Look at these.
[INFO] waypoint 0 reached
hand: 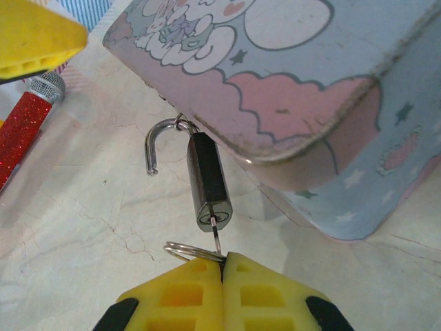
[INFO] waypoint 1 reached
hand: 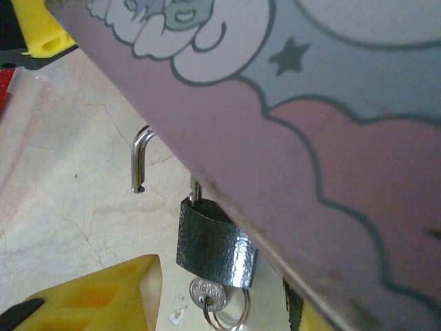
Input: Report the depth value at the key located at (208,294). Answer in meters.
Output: 0.110
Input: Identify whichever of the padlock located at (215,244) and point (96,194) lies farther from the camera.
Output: point (96,194)
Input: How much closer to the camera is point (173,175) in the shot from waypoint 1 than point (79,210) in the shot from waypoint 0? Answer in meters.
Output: 0.088
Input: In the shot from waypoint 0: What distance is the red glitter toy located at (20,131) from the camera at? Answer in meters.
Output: 0.366
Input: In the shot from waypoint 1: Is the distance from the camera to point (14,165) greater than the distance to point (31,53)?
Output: Yes.
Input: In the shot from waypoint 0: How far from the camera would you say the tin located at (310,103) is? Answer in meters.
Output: 0.054
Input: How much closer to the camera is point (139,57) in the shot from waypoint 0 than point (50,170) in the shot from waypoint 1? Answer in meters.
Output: 0.126
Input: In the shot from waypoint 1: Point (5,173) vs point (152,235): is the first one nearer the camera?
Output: No.
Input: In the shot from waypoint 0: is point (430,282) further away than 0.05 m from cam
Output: Yes.
